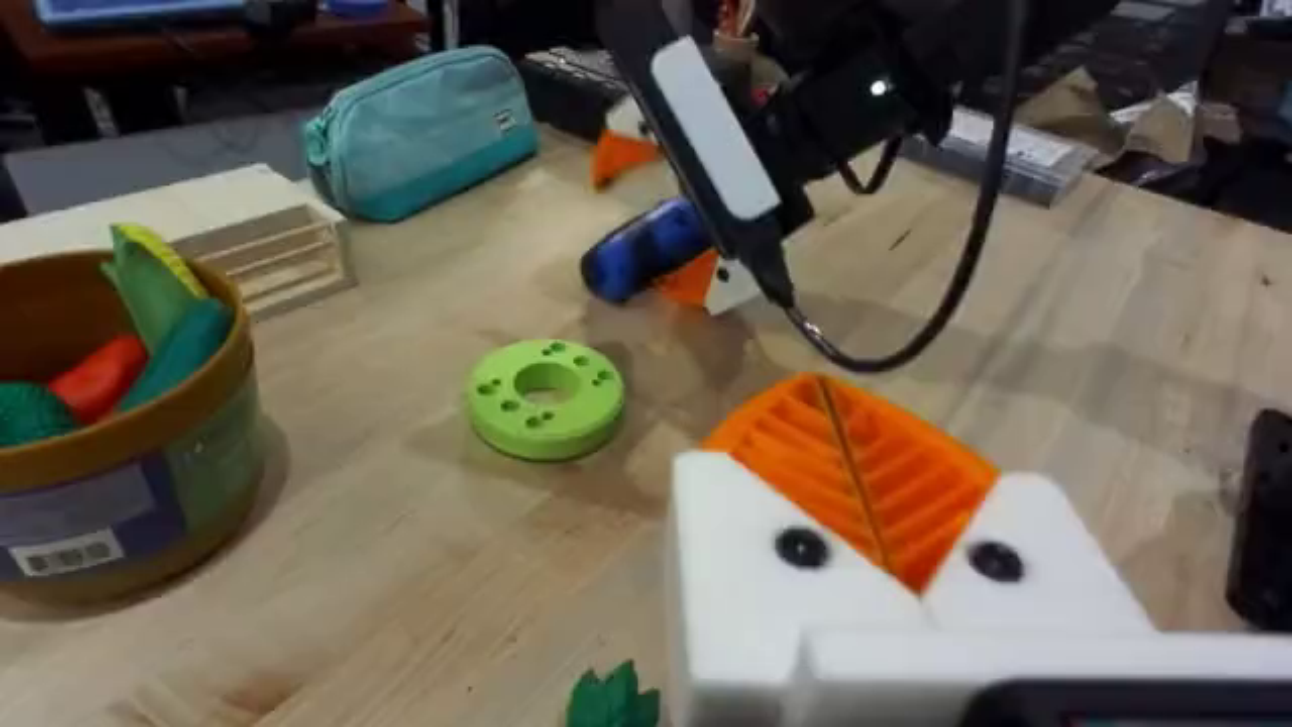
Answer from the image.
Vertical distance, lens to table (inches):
11.2
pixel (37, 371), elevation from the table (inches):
1.9
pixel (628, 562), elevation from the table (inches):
0.0
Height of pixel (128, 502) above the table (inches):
2.4
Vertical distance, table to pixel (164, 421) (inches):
3.5
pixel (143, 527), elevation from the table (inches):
1.7
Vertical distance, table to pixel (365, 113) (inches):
3.0
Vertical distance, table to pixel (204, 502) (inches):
1.6
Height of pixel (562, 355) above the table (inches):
0.8
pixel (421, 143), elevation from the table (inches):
1.9
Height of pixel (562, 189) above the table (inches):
0.0
